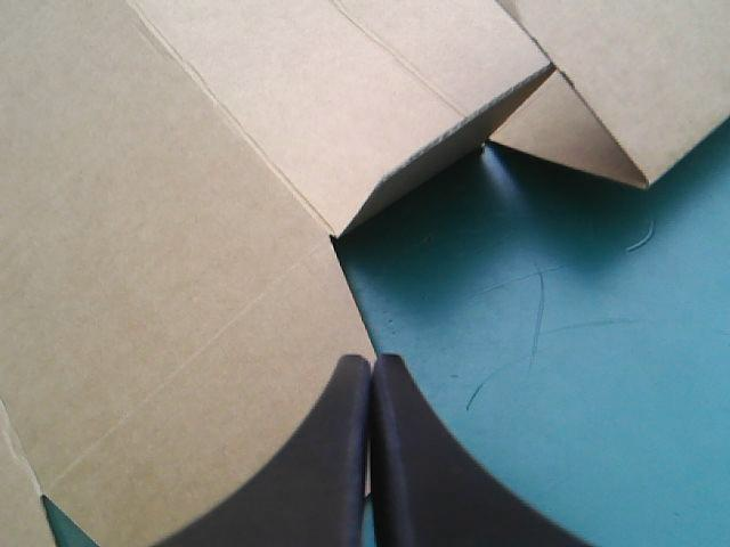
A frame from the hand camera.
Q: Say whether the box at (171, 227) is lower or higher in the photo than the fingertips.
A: Higher
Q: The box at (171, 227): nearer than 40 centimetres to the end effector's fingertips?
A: Yes
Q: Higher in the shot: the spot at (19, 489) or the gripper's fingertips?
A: The gripper's fingertips
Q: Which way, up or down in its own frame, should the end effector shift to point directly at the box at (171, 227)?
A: Down
